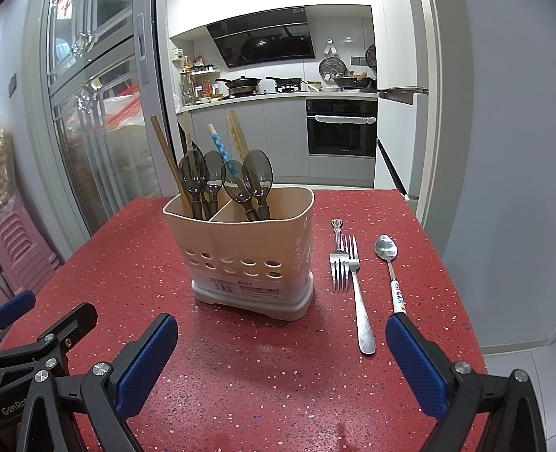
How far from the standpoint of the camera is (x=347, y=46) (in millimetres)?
1762

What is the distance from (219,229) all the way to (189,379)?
156 mm

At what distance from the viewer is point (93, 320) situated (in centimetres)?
12.1

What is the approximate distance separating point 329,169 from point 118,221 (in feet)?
5.495

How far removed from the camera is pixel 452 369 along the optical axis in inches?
2.13

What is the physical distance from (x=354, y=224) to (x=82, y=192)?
1099mm

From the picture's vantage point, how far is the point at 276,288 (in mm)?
245

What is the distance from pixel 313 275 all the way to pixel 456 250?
359mm

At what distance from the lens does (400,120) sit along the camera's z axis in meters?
0.638

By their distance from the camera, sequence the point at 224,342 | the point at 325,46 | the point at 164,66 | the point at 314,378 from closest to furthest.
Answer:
the point at 314,378
the point at 224,342
the point at 164,66
the point at 325,46

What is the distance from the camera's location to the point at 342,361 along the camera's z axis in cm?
21.2

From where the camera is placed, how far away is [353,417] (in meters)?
0.159

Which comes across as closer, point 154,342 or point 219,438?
point 154,342

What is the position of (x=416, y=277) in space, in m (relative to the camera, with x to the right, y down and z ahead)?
(0.191, 0.067, 0.298)

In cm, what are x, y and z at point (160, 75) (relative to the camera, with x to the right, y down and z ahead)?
(-30.3, -39.8, 50.2)

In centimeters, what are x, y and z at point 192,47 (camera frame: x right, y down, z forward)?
(-91.5, -196.1, 205.4)

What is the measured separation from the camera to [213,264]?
25.2cm

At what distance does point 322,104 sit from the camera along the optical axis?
169.0cm

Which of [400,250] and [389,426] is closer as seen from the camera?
[389,426]

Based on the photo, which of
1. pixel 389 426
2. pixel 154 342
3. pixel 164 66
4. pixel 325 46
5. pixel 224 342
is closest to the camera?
pixel 154 342

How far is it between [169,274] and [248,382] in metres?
0.219

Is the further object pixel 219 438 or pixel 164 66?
pixel 164 66

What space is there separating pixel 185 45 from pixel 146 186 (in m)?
2.163
